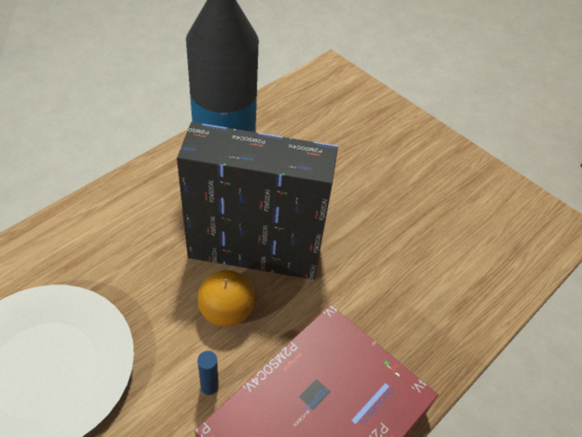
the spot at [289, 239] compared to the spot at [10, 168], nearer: The spot at [289, 239].
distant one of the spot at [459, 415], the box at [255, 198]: The spot at [459, 415].
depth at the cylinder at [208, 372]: 25.3 inches.
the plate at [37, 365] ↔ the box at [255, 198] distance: 12.4 inches.
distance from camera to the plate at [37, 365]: 27.3 inches.
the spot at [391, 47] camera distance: 101.4 inches.
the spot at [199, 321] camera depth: 29.4 inches.
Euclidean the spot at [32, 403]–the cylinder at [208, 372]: 8.0 inches.
